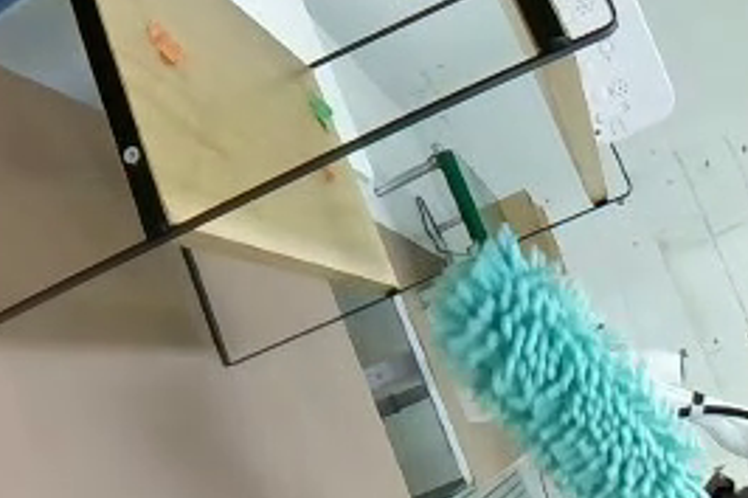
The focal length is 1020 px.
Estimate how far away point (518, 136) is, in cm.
375.0
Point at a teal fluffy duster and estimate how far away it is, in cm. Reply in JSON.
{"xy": [518, 336], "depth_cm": 66.2}
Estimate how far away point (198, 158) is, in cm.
47.5
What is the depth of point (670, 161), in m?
3.787
